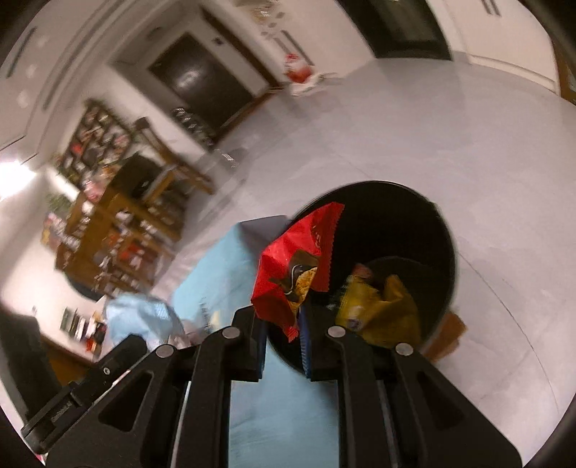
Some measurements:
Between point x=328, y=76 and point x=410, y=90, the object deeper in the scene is point x=328, y=76.
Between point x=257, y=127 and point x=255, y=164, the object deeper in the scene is point x=257, y=127.
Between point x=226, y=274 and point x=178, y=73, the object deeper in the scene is point x=178, y=73.
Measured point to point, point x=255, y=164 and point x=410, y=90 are one hundred twelve centimetres apart.
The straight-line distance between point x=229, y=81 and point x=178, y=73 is one hundred three centimetres.
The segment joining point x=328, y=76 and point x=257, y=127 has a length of ninety-one centimetres.
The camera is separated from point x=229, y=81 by three hundred forty centimetres.
